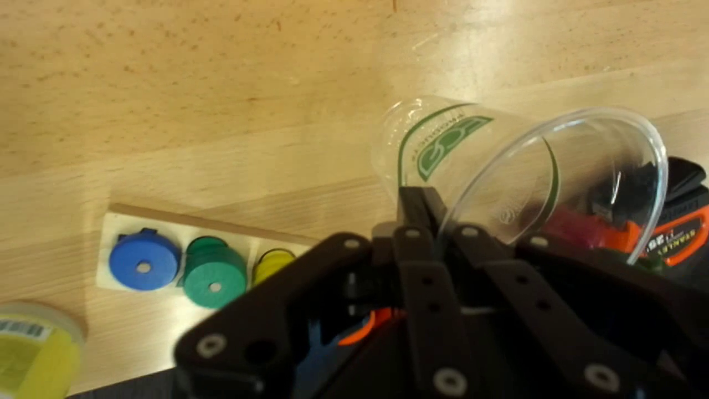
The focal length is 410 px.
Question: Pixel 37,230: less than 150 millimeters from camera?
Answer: no

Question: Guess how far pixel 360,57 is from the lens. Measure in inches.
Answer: about 10.5 inches

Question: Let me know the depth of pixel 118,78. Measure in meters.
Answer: about 0.234 meters

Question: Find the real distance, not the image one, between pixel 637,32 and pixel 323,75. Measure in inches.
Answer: about 9.7 inches

